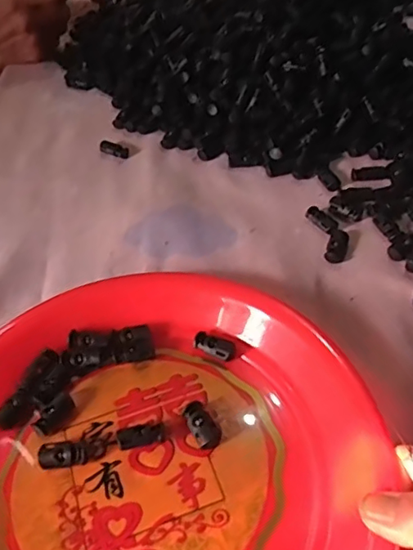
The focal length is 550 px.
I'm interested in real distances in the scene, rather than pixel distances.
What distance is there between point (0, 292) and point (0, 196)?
0.107m

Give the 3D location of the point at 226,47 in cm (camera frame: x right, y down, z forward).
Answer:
(1.8, -21.3, 50.7)

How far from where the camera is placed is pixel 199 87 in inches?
20.24

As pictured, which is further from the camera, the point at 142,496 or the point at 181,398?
the point at 181,398

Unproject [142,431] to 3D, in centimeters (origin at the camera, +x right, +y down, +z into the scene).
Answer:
(-3.6, 8.9, 31.8)

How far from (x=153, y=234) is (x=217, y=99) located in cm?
15.7

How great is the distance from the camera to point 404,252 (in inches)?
16.12

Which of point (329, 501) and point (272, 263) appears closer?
point (329, 501)

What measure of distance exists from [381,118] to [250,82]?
0.124 m

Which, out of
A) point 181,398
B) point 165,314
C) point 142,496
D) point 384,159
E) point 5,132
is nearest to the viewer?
point 142,496

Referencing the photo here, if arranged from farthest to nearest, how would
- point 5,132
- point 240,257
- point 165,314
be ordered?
point 5,132, point 240,257, point 165,314

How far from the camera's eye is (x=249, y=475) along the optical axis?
30.7 cm

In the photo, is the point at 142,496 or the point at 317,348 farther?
the point at 317,348

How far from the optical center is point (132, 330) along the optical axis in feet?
1.219

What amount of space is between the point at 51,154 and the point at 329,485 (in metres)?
0.373

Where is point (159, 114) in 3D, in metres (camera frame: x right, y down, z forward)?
(-0.045, -0.155, 0.523)

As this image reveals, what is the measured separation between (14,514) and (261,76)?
39.7cm

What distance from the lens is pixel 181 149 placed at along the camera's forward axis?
507 millimetres

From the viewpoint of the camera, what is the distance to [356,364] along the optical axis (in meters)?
0.353

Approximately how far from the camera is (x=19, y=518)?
30.0 cm

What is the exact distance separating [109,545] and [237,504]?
0.224ft

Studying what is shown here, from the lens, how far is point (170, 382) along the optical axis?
350 mm

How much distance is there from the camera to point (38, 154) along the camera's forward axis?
511 millimetres
